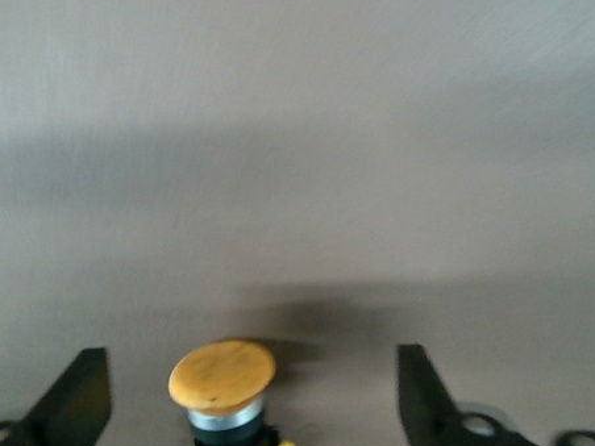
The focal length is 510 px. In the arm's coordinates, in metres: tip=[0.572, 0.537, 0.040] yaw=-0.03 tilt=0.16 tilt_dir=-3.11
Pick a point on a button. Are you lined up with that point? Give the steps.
Button: pixel (221, 378)
Spot straight below the gripper: (273, 312)
Error right in the image ≈ -0.016 m
Error up in the image ≈ -0.016 m
Image right, in the arm's axes = (cos(yaw), sin(yaw)) = (cos(-0.03), sin(-0.03)) = (1.000, -0.030)
Image up, in the arm's axes = (-sin(yaw), cos(yaw)) = (0.030, 1.000)
Move = error right × image right + error up × image up = -0.016 × (1.000, -0.030) + (-0.016) × (0.030, 1.000) = (-0.016, -0.016) m
New position = tip + move = (0.572, 0.537) + (-0.016, -0.016) = (0.556, 0.521) m
Distance to move = √((-0.016)² + (-0.016)²) = 0.023 m
Lined up (within 0.02 m)? 0.023 ≥ 0.02, so no
